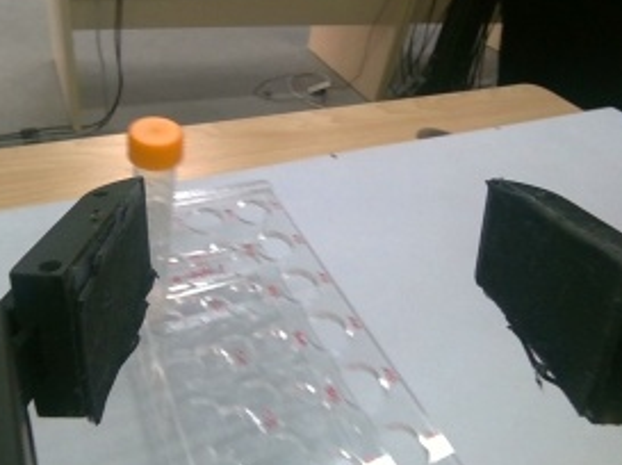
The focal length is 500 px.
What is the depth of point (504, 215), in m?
0.095
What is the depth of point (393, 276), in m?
0.314
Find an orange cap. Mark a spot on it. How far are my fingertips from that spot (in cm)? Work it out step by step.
Where the fingertips would meet: at (307, 211), depth ≈ 11.2 cm
Orange cap: at (156, 135), depth ≈ 18.2 cm
Ahead = object depth - fingertip depth = 18.2 - 11.2 = 7.0 cm
Right of the fingertips ≈ -4.9 cm
Down from the fingertips ≈ -2.7 cm
Distance = √(ahead² + right² + down²) = √(7.0² + (-4.9)² + (-2.7)²) = 9.0 cm
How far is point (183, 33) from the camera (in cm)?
232.0
